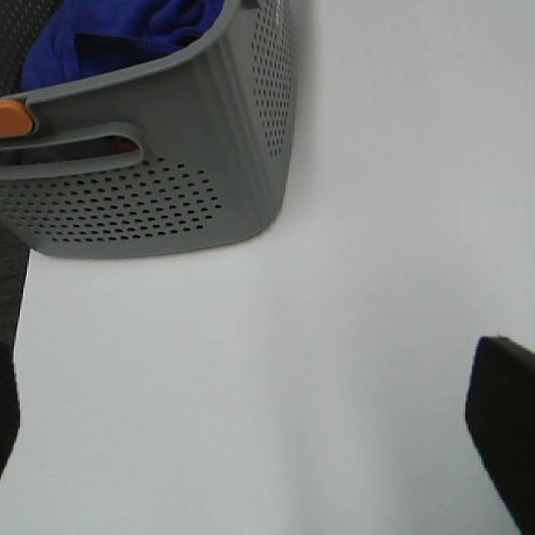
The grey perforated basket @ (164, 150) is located 25.8 cm from the end effector's fingertips.
